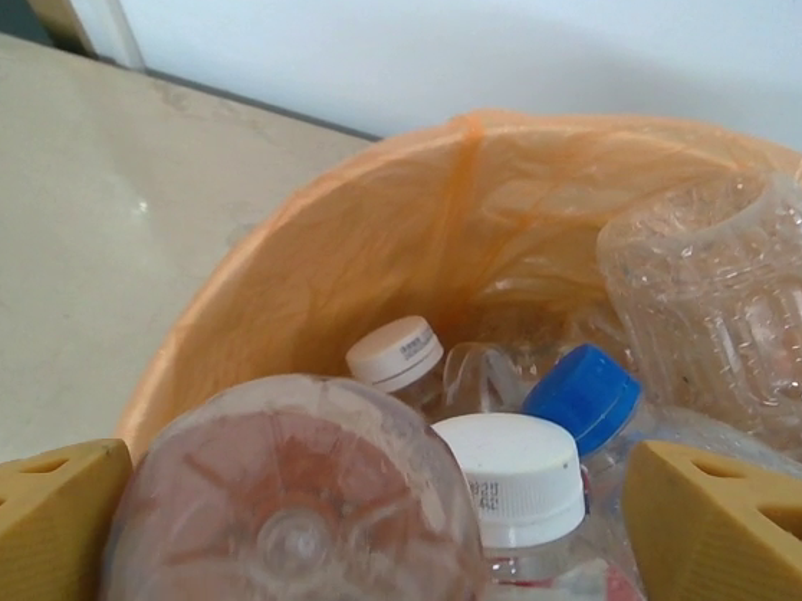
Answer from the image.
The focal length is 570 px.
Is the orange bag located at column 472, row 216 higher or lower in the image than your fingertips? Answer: higher
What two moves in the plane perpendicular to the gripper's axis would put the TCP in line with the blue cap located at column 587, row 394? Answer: 5.7 cm to the right, 3.0 cm down
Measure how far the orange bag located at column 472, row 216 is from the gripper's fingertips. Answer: approx. 14.0 cm
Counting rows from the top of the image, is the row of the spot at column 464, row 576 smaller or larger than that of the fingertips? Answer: larger
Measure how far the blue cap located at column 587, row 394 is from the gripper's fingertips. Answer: approx. 8.4 cm
